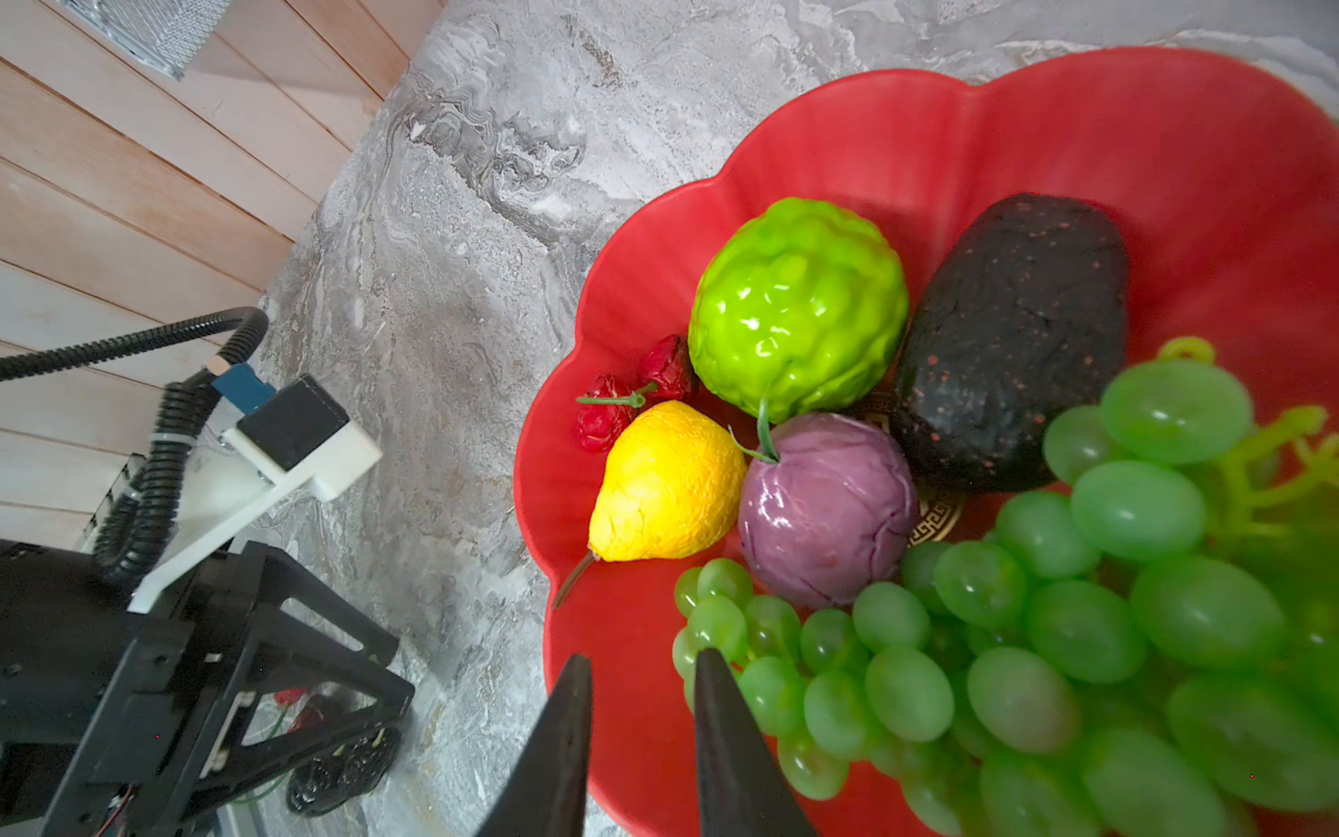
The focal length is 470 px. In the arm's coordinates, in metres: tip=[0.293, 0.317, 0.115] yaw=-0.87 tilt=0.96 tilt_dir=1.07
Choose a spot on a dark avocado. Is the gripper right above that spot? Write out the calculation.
Dark avocado: at (1015, 338)
Where the gripper would land: (755, 648)
Error right in the image: about 0.089 m
Error up in the image: about 0.071 m
Image right, in the arm's axes = (cos(yaw), sin(yaw)) = (cos(-0.87), sin(-0.87)) = (0.645, -0.764)
Image up, in the arm's axes = (-sin(yaw), cos(yaw)) = (0.764, 0.645)
Move = error right * image right + error up * image up = 0.089 * (0.645, -0.764) + 0.071 * (0.764, 0.645) = (0.112, -0.022) m
Goal = tip + move = (0.293, 0.317) + (0.112, -0.022) = (0.405, 0.295) m
Length of the move = sqrt(0.112^2 + (-0.022)^2) = 0.114 m
Lined up (within 0.02 m)? 0.114 >= 0.02, so no
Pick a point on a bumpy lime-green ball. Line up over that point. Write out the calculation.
Bumpy lime-green ball: at (802, 303)
Where the gripper would land: (755, 648)
Error right in the image: about 0.041 m
Error up in the image: about 0.087 m
Image right, in the arm's axes = (cos(yaw), sin(yaw)) = (cos(-0.87), sin(-0.87)) = (0.645, -0.764)
Image up, in the arm's axes = (-sin(yaw), cos(yaw)) = (0.764, 0.645)
Move = error right * image right + error up * image up = 0.041 * (0.645, -0.764) + 0.087 * (0.764, 0.645) = (0.093, 0.025) m
Goal = tip + move = (0.293, 0.317) + (0.093, 0.025) = (0.386, 0.342) m
Length of the move = sqrt(0.093^2 + 0.025^2) = 0.096 m
Already lined up (within 0.02 m)? 0.096 >= 0.02, so no
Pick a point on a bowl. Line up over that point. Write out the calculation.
Bowl: at (1178, 137)
Where the gripper would land: (755, 648)
Error right in the image: about 0.142 m
Error up in the image: about 0.123 m
Image right, in the arm's axes = (cos(yaw), sin(yaw)) = (cos(-0.87), sin(-0.87)) = (0.645, -0.764)
Image up, in the arm's axes = (-sin(yaw), cos(yaw)) = (0.764, 0.645)
Move = error right * image right + error up * image up = 0.142 * (0.645, -0.764) + 0.123 * (0.764, 0.645) = (0.186, -0.029) m
Goal = tip + move = (0.293, 0.317) + (0.186, -0.029) = (0.479, 0.288) m
Length of the move = sqrt(0.186^2 + (-0.029)^2) = 0.188 m
Already lined up (within 0.02 m)? 0.188 >= 0.02, so no
